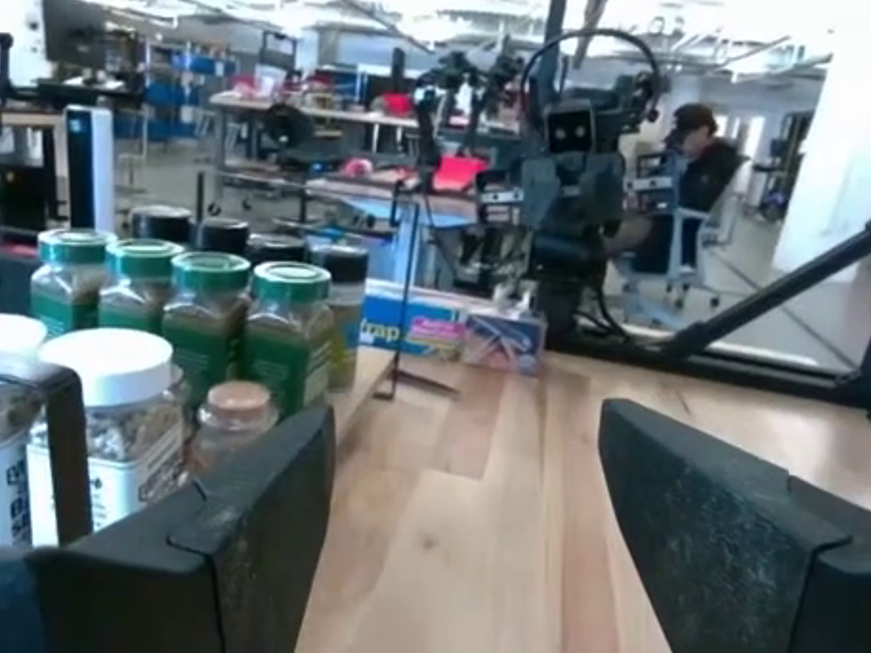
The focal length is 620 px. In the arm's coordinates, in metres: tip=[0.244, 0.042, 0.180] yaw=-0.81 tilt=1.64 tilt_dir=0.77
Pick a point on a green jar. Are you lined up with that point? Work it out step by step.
Green jar: pixel (136, 289)
Going straight down, the gripper lands: below the picture
Gap right in the picture ≈ -0.167 m
Gap up in the picture ≈ 0.251 m
Picture right, in the arm's axes = (cos(yaw), sin(yaw)) = (cos(-0.81), sin(-0.81)) = (0.689, -0.724)
Picture up, in the arm's axes = (-sin(yaw), cos(yaw)) = (0.724, 0.689)
Move = gap right · picture right + gap up · picture up = -0.167 · (0.689, -0.724) + 0.251 · (0.724, 0.689) = (0.067, 0.294) m
New position = tip + move = (0.244, 0.042) + (0.067, 0.294) = (0.311, 0.336) m
Distance to move = √(0.067² + 0.294²) = 0.302 m
Lined up (within 0.02 m)? 0.302 ≥ 0.02, so no
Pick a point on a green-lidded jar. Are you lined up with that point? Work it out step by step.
Green-lidded jar: pixel (289, 321)
Going straight down, the gripper lands: below the picture
Gap right in the picture ≈ -0.075 m
Gap up in the picture ≈ 0.234 m
Picture right, in the arm's axes = (cos(yaw), sin(yaw)) = (cos(-0.81), sin(-0.81)) = (0.689, -0.724)
Picture up, in the arm's axes = (-sin(yaw), cos(yaw)) = (0.724, 0.689)
Move = gap right · picture right + gap up · picture up = -0.075 · (0.689, -0.724) + 0.234 · (0.724, 0.689) = (0.118, 0.216) m
New position = tip + move = (0.244, 0.042) + (0.118, 0.216) = (0.362, 0.258) m
Distance to move = √(0.118² + 0.216²) = 0.246 m
Lined up (within 0.02 m)? 0.246 ≥ 0.02, so no
